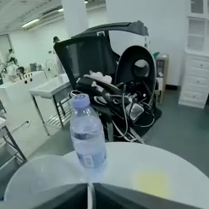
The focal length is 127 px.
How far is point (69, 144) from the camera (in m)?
1.397
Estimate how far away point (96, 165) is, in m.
0.273
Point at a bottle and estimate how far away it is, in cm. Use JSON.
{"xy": [87, 131], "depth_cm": 22.8}
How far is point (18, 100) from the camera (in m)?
3.239
